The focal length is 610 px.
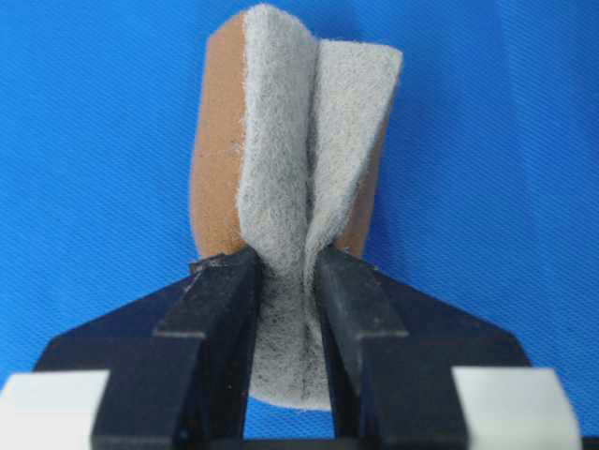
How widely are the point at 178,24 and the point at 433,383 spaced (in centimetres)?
15.8

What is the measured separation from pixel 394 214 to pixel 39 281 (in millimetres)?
112

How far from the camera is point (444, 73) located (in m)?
0.200

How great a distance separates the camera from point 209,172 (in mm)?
164

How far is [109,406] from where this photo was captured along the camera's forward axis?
0.070 meters

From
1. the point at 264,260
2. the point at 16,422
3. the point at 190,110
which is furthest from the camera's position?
the point at 190,110

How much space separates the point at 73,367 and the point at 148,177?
0.392 ft

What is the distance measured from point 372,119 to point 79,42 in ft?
0.327

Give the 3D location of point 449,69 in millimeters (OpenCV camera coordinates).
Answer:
(51, -54, 200)

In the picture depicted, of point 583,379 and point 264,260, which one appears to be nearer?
point 264,260

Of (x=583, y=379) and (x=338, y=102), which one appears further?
(x=583, y=379)

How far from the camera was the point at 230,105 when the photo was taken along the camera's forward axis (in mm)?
161

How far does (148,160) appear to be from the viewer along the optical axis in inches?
7.49

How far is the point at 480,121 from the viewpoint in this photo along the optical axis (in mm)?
200

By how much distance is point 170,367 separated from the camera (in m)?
0.077

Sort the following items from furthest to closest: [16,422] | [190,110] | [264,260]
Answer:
1. [190,110]
2. [264,260]
3. [16,422]

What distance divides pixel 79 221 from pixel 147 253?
2.3cm

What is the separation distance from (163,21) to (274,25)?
54 millimetres

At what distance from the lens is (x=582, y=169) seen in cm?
20.1

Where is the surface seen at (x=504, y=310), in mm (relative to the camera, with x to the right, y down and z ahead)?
(67, 25, 195)

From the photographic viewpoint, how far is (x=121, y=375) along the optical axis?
7.5cm

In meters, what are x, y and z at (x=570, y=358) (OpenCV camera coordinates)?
(0.088, 0.040, 0.195)
